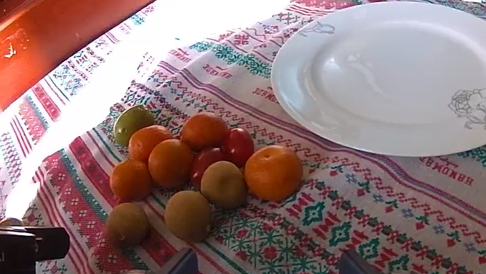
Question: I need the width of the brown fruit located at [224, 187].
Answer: 1.0 in

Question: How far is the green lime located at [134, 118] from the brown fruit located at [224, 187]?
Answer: 4.5 in

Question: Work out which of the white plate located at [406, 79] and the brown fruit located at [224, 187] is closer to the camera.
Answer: The brown fruit

